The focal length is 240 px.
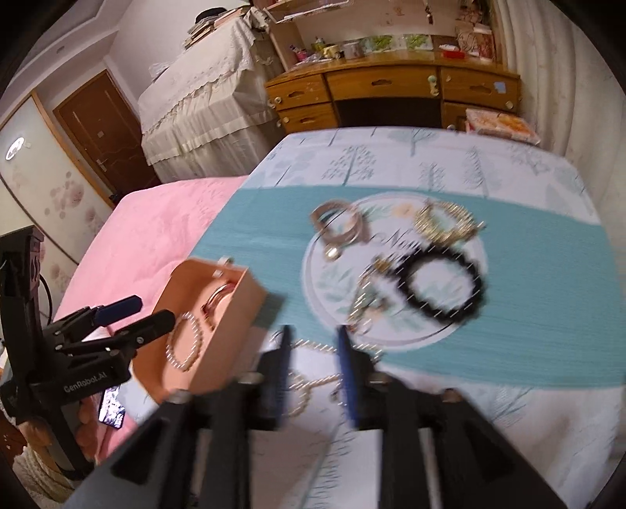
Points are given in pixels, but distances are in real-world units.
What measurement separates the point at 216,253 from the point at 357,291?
0.758 feet

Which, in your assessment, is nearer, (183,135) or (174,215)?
(174,215)

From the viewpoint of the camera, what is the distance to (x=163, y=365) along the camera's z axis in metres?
0.260

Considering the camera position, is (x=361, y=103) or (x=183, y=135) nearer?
(x=361, y=103)

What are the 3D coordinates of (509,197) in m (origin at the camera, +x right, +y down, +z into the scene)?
(0.266, -0.098, 0.235)

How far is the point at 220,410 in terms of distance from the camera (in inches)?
2.46

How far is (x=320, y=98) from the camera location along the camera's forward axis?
91.8 centimetres

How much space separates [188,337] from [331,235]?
0.733ft

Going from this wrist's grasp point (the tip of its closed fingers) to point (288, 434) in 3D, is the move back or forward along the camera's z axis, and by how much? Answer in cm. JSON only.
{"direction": "forward", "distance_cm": 4.9}

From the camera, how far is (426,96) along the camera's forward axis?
0.705m

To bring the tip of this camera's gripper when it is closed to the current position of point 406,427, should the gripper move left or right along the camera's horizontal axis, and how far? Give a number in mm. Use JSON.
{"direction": "right", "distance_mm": 25}

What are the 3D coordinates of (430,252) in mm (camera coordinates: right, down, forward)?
(120, -18, 227)

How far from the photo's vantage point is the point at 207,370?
0.203 m

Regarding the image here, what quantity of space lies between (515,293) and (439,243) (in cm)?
10.0

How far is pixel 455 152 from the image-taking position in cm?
31.4

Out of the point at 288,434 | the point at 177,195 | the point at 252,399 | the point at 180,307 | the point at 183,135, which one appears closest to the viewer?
the point at 252,399

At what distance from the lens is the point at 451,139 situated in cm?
33.5

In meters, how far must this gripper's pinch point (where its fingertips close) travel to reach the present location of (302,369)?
0.100

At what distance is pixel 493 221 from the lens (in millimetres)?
226

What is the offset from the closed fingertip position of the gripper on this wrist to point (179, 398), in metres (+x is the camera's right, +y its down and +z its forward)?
(-0.048, 0.008, -0.064)

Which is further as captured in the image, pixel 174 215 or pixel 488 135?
pixel 174 215

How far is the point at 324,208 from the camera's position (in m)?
0.305

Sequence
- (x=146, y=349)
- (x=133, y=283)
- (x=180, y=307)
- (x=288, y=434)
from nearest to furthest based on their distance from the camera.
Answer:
(x=288, y=434) < (x=146, y=349) < (x=180, y=307) < (x=133, y=283)

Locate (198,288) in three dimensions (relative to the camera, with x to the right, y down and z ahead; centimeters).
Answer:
(-16.4, 2.6, 31.3)

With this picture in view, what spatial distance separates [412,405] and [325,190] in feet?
1.077

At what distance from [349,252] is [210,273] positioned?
0.181 m

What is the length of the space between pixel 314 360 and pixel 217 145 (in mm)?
1541
